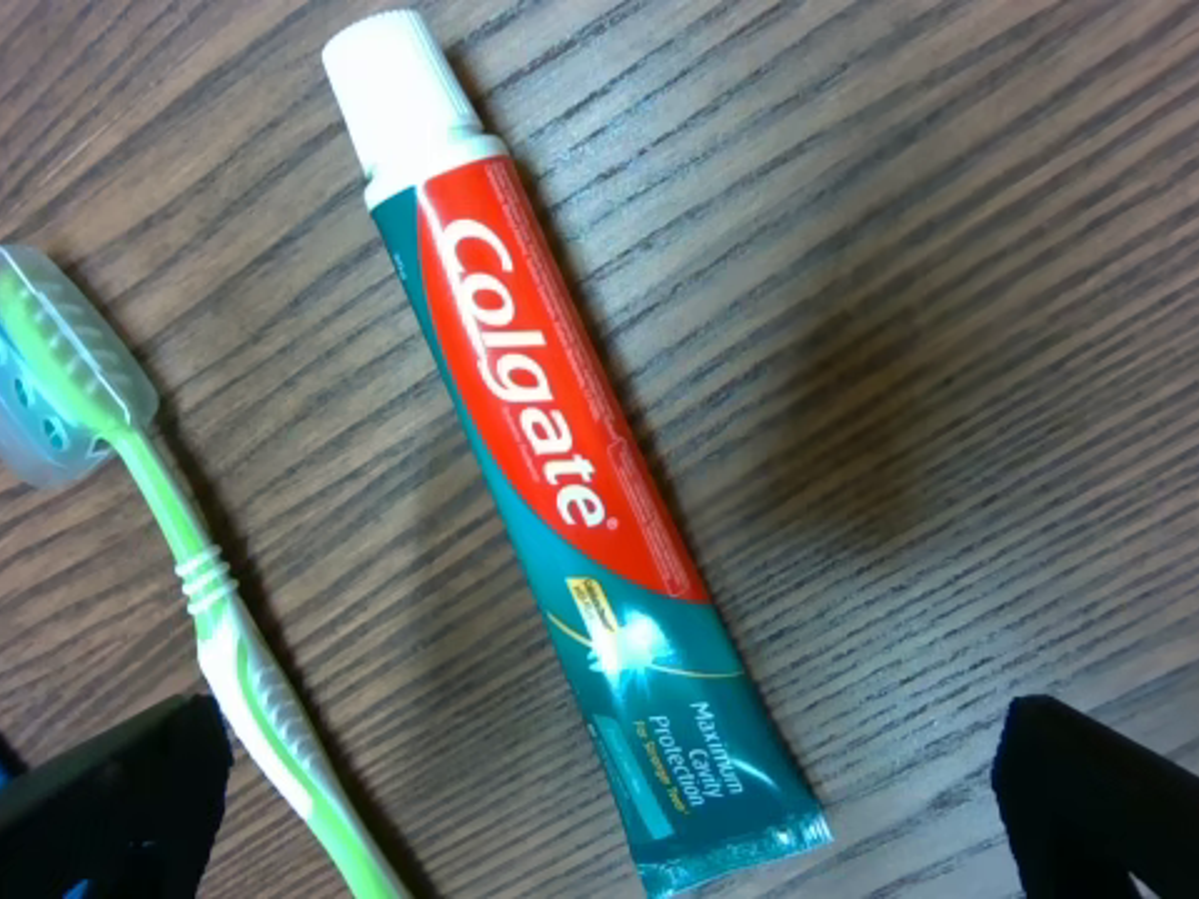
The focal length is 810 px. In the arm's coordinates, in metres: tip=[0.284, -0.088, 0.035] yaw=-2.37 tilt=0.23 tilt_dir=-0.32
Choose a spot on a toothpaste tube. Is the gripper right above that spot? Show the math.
Toothpaste tube: at (720, 812)
Spot straight below the gripper: (621, 631)
Error right in the image: about 0.017 m
Error up in the image: about -0.034 m
Image right, in the arm's axes = (cos(yaw), sin(yaw)) = (cos(-2.37), sin(-2.37)) = (-0.717, -0.697)
Image up, in the arm's axes = (-sin(yaw), cos(yaw)) = (0.697, -0.717)
Move = error right * image right + error up * image up = 0.017 * (-0.717, -0.697) + (-0.034) * (0.697, -0.717) = (-0.036, 0.013) m
Target = tip + move = (0.284, -0.088) + (-0.036, 0.013) = (0.248, -0.075) m
Length of the move = sqrt((-0.036)^2 + 0.013^2) = 0.038 m
Lined up (within 0.02 m)? 0.038 >= 0.02, so no
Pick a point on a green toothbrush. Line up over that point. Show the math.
Green toothbrush: at (48, 385)
Spot straight below the gripper: (621, 631)
Error right in the image: about -0.092 m
Error up in the image: about 0.035 m
Image right, in the arm's axes = (cos(yaw), sin(yaw)) = (cos(-2.37), sin(-2.37)) = (-0.717, -0.697)
Image up, in the arm's axes = (-sin(yaw), cos(yaw)) = (0.697, -0.717)
Move = error right * image right + error up * image up = -0.092 * (-0.717, -0.697) + 0.035 * (0.697, -0.717) = (0.090, 0.039) m
Target = tip + move = (0.284, -0.088) + (0.090, 0.039) = (0.374, -0.049) m
Length of the move = sqrt(0.090^2 + 0.039^2) = 0.098 m
Lined up before the move (within 0.02 m)? 0.098 >= 0.02, so no
